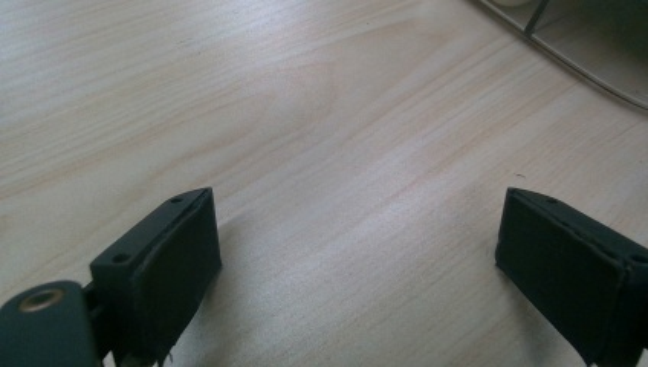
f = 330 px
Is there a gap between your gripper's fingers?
Yes, there is.
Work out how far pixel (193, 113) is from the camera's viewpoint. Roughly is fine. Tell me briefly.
Pixel (193, 113) sits about 13 cm away.
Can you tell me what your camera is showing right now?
I see my two dark gripper fingers held apart over a pale wood-grain surface, with part of a thin-rimmed object at the top right.
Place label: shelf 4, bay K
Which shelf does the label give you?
Shelf 4
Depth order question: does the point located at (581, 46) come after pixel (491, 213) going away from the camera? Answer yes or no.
Yes.
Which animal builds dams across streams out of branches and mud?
Beavers build dams out of branches and mud.
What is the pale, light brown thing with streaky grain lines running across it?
It's a flat surface with a wood-grain look, like a tabletop.
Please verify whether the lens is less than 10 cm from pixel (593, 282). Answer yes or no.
Yes.
